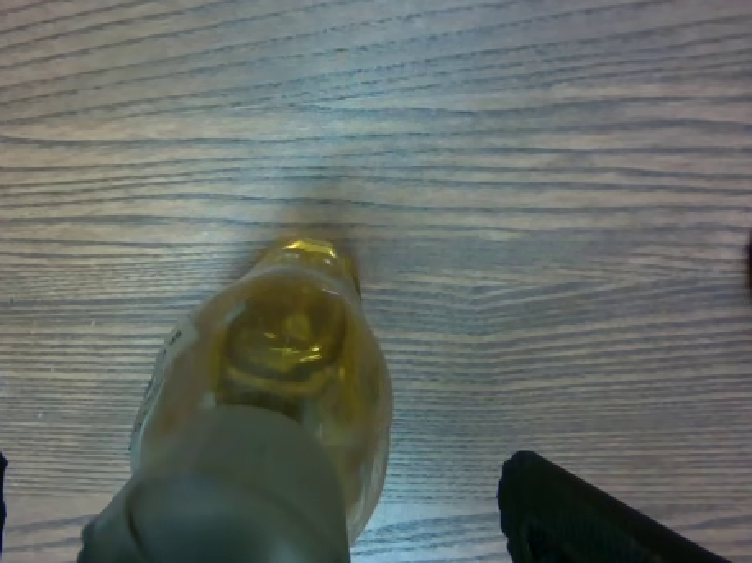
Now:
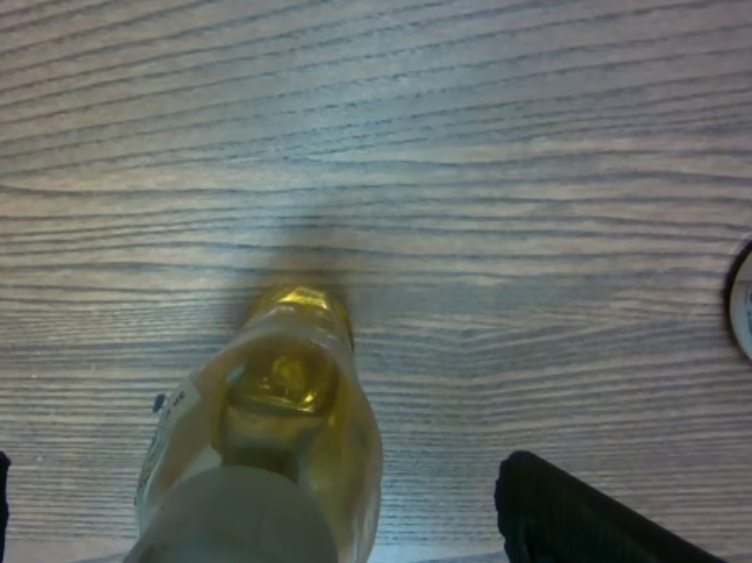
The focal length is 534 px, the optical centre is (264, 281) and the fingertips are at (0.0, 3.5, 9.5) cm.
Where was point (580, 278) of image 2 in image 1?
[598, 233]
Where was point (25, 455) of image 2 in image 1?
[26, 411]
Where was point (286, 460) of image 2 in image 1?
[290, 404]
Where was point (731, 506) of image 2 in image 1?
[743, 467]
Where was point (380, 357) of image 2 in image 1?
[387, 313]
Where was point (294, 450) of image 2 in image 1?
[298, 398]
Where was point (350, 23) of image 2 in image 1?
out of view
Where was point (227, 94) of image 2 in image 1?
[231, 36]
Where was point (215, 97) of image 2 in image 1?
[219, 40]
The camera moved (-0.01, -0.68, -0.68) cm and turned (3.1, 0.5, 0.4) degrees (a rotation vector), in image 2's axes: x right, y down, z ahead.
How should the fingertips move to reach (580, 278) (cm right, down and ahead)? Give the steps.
Same point in image 1: (598, 233)
Lens distortion: small
With the camera's turn undone = (598, 233) rotated by (-3.1, -0.5, -0.4) degrees = (590, 260)
Parallax in y = 260 − 278 = -18 px
Pixels from centre = 260 − 281 = -21 px
Depth = (focal length × move down − pixels from centre × move ahead) / parallax = (534 × (-0.68) − (-21) × (-0.68)) / (-18) = (-363.12 − 14.28) / (-18) = -377.4 / (-18) = 21.0 cm
Right of the camera = (x − centre x) × depth / focal length = (580 − 264) × 21.0 / 534 = 12.4 cm
Down from the camera = (y − centre y) × depth / focal length = (278 − 281) × 21.0 / 534 = -0.1 cm
Offset = (right, down, depth) − fingertips = (12.4, -0.1, 21.0) − (0.0, 3.5, 9.5) = (12.4, -3.6, 11.5) cm
If I closed now, would that point be between the fingertips? no
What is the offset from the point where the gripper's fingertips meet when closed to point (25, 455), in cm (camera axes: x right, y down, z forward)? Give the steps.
Same point in image 1: (26, 411)
Lens distortion: small
With the camera's turn undone = (26, 411) rotated by (-3.1, -0.5, -0.4) degrees = (18, 444)
Parallax in y = 444 − 455 = -11 px
Pixels from centre = 444 − 281 = 163 px
Depth = (focal length × move down − pixels from centre × move ahead) / parallax = (534 × (-0.68) − 163 × (-0.68)) / (-11) = (-363.12 − (-110.84)) / (-11) = -252.28 / (-11) = 22.9 cm
Right of the camera = (x − centre x) × depth / focal length = (25 − 264) × 22.9 / 534 = -10.2 cm
Down from the camera = (y − centre y) × depth / focal length = (455 − 281) × 22.9 / 534 = 7.5 cm
Offset = (right, down, depth) − fingertips = (-10.2, 7.5, 22.9) − (0.0, 3.5, 9.5) = (-10.2, 4.0, 13.4) cm
If I closed now, would that point be between the fingertips? no
